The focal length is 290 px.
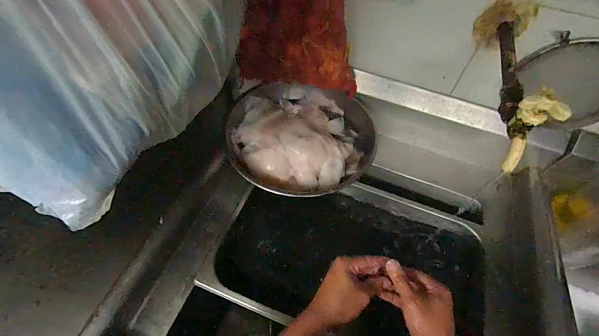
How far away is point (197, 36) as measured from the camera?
0.742 feet

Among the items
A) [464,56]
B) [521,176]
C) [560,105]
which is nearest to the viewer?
[560,105]

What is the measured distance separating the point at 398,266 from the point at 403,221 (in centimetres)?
27.8

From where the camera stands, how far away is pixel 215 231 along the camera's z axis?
1.870 ft

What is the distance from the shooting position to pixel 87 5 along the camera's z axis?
0.176 metres

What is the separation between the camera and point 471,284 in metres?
0.576

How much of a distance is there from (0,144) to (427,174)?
2.481 feet

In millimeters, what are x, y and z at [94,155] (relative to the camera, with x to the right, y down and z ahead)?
(-143, -9, 205)

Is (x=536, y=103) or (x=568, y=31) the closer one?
(x=536, y=103)

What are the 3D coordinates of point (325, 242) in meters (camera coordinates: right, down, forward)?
(0.061, 0.173, 0.672)

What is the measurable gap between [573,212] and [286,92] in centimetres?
70.3

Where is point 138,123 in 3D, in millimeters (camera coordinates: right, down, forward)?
(-120, -34, 219)

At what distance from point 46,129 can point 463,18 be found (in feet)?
2.136

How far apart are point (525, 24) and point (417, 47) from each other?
0.184 metres

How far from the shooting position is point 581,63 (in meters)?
0.489

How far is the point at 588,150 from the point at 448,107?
0.940ft

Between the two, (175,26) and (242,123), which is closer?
(175,26)

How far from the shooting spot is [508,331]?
1.603ft

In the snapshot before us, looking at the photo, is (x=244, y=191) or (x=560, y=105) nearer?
(x=560, y=105)

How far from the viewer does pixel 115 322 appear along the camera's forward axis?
459mm

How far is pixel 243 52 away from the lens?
58.1cm

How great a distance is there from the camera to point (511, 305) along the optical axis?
508 mm

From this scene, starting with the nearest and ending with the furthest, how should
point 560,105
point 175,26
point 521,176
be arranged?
point 175,26
point 560,105
point 521,176
